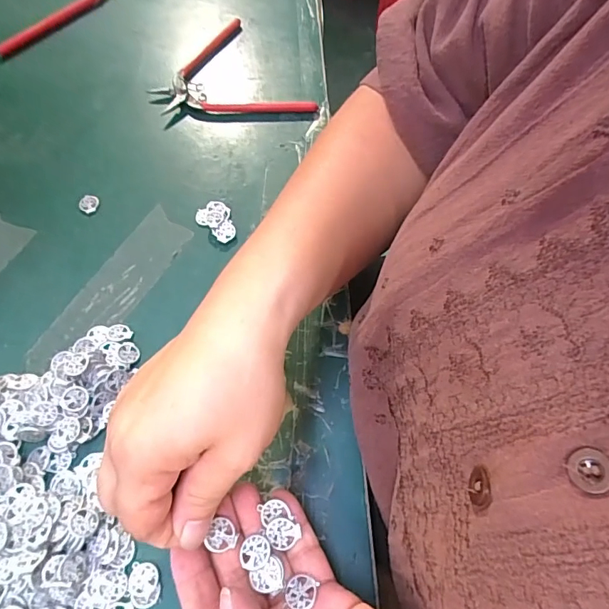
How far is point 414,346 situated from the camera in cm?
18.9

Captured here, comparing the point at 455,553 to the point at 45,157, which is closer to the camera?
the point at 455,553

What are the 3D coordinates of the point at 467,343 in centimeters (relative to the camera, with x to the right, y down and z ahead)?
(6.2, 1.5, 16.7)

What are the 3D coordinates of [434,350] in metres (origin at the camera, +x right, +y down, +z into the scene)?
(0.053, 0.019, 0.179)

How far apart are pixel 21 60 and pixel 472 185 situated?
1.522 ft

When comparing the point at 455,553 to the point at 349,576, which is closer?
the point at 455,553

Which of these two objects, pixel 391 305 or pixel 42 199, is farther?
pixel 42 199

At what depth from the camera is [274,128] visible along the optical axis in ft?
1.271

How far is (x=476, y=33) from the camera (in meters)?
0.216

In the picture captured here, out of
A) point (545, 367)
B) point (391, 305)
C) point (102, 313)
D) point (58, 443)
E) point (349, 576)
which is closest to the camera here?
point (545, 367)

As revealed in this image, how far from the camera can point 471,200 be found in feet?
0.581

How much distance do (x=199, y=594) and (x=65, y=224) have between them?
0.907 ft

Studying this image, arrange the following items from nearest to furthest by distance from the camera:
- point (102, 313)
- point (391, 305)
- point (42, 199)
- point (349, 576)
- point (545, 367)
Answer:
point (545, 367), point (391, 305), point (349, 576), point (102, 313), point (42, 199)

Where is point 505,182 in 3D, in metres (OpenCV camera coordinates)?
(0.076, -0.046, 0.164)

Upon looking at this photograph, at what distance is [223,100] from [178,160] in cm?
15.5

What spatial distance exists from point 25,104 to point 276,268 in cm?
35.8

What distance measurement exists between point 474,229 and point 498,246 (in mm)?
12

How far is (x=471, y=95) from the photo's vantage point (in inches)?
8.92

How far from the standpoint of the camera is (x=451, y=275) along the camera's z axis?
17.5 cm

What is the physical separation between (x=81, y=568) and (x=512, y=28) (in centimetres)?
33.9

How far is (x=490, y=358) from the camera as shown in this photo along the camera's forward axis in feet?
0.519

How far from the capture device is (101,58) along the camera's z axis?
428 mm

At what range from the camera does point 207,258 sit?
328 millimetres
